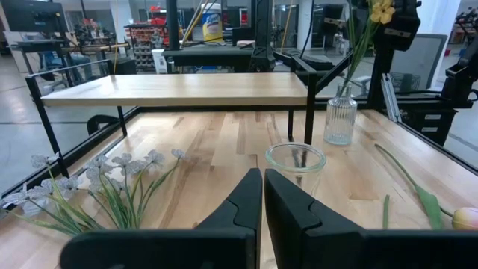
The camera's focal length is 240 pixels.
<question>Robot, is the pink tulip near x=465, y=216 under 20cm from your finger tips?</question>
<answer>No.</answer>
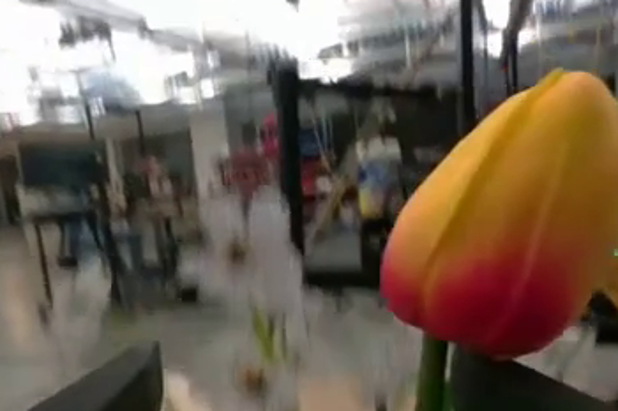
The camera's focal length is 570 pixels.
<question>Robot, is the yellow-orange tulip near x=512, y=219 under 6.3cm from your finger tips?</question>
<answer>Yes.</answer>
